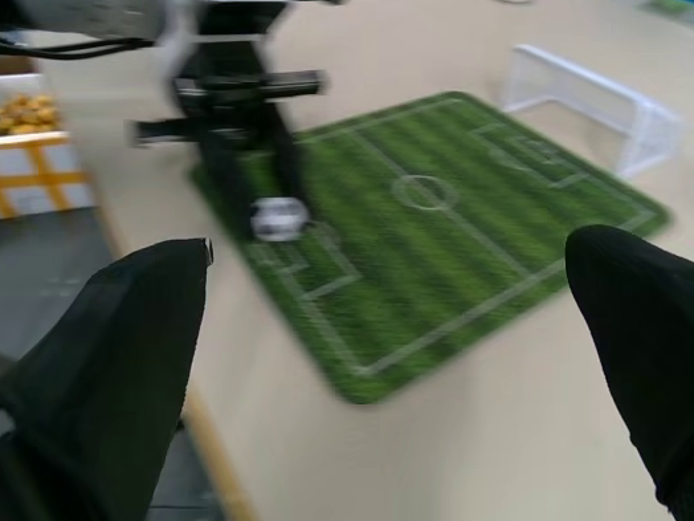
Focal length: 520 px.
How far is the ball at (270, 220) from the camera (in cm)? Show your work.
Physical size ~ 2.8 cm
Edge pixels: (250, 220), (309, 220)
Size in the image = 309 - 250 = 59 px
Distance = focal length * physical size / size in the image = 520 * 2.8 / 59 = 24.7 cm
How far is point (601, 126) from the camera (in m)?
0.39
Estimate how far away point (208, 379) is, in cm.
20.5
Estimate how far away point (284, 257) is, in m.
0.26
